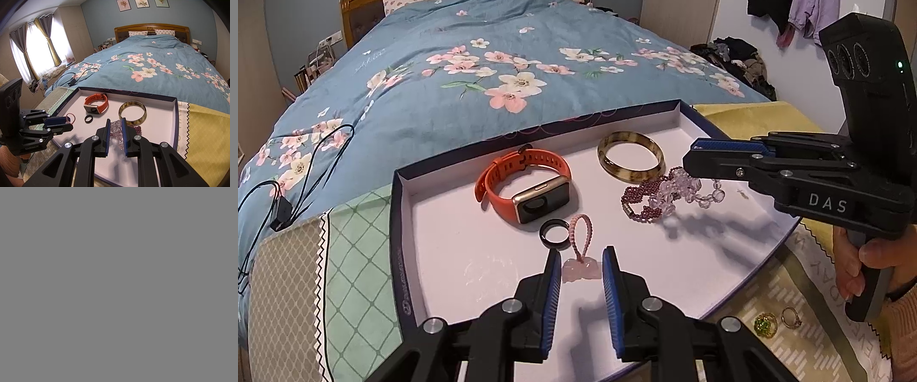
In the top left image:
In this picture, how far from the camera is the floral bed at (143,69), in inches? Roughly 18.0in.
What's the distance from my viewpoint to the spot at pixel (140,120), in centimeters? Roughly 16.9cm.
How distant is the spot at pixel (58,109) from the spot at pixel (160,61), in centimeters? Roughly 70.0cm.
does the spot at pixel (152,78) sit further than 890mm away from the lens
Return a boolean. False
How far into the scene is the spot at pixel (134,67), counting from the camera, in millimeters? Roughly 470mm.
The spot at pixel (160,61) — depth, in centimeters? Roughly 56.9cm.
